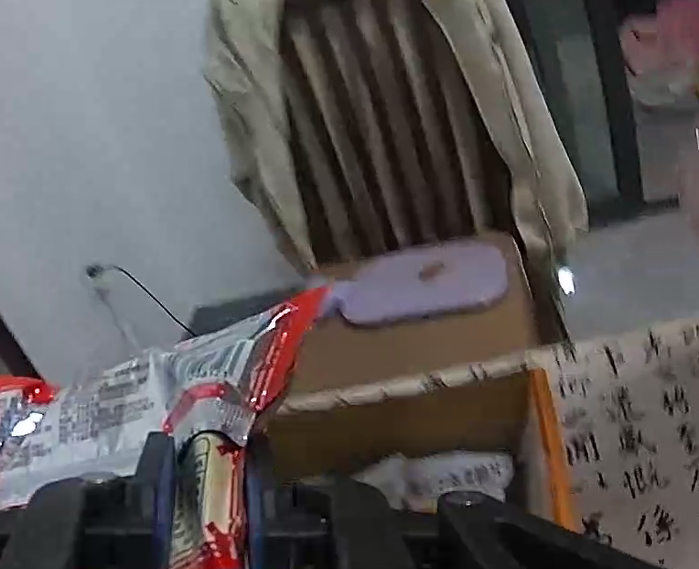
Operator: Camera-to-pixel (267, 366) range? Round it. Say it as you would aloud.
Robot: Fourteen centimetres
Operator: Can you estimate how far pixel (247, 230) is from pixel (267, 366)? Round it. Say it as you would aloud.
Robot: One hundred sixty-one centimetres
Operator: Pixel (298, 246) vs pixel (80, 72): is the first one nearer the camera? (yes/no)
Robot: Yes
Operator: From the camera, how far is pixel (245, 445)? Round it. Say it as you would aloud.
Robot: Twelve centimetres
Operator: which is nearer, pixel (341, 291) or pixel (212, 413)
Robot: Pixel (212, 413)
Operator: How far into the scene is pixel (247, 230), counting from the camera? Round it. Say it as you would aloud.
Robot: One hundred seventy-three centimetres
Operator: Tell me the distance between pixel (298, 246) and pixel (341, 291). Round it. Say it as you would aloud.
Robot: Seventeen centimetres
